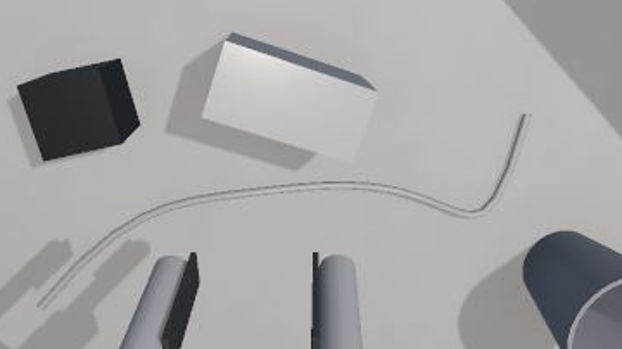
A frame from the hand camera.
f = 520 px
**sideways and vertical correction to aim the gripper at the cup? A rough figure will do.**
23 centimeters right and 17 centimeters down.

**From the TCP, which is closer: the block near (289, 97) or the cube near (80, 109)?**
The block.

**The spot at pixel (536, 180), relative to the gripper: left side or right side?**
Right.

